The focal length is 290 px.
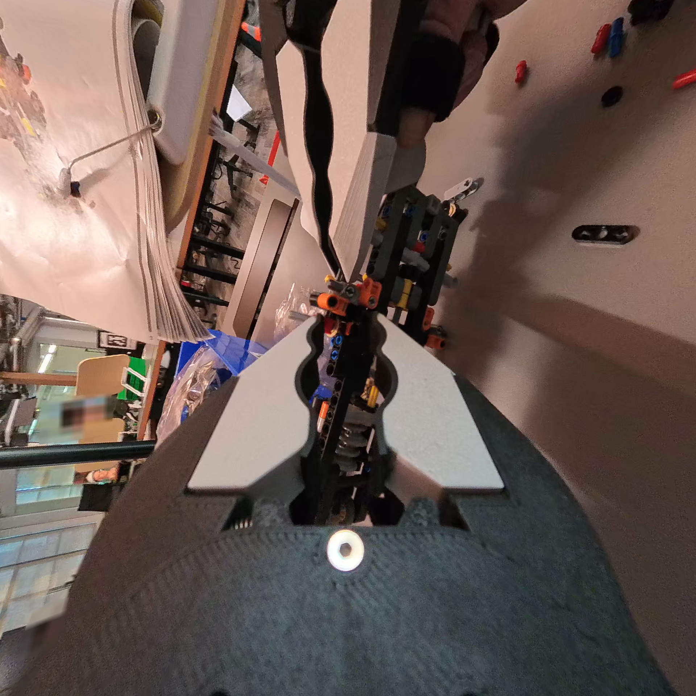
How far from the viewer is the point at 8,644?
3840 millimetres

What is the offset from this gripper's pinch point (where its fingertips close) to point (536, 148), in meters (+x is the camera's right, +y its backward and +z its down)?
(0.112, -0.021, -0.103)

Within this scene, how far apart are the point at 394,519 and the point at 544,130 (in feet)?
0.78

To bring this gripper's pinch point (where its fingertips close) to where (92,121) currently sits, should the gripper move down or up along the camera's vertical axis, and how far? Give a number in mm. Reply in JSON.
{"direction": "up", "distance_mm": 127}

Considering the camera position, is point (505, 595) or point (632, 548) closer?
point (505, 595)

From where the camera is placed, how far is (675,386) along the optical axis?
11.7 centimetres

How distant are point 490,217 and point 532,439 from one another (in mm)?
138

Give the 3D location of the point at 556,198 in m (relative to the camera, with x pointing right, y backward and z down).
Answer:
(0.115, -0.161, -0.083)

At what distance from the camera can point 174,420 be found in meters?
0.29

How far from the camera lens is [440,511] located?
6.4 cm

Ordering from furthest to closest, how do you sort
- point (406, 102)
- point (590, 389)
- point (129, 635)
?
point (590, 389) > point (406, 102) > point (129, 635)

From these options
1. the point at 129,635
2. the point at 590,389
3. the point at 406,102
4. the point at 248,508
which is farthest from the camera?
the point at 590,389

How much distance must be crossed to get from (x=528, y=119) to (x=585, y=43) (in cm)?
3.8

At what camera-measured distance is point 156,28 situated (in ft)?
0.57

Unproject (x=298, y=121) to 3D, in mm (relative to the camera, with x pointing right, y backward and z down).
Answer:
(-23, -132, -102)

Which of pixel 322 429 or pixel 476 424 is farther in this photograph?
pixel 322 429

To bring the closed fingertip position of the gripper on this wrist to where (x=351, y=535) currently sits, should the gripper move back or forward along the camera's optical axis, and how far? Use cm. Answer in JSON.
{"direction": "back", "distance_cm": 10.0}

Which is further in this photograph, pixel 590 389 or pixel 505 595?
pixel 590 389

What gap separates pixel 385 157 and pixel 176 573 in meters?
0.14

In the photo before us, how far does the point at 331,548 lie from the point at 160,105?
0.811 ft

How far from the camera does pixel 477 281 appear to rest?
0.19 metres

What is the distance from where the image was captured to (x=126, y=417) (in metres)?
2.03

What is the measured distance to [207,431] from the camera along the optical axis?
7.5 cm

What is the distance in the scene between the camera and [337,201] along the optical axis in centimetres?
12.6

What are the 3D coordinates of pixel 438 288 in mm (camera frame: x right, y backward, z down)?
(53, -172, -35)

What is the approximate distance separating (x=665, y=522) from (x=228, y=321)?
63.3 cm

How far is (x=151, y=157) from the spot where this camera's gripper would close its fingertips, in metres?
0.17
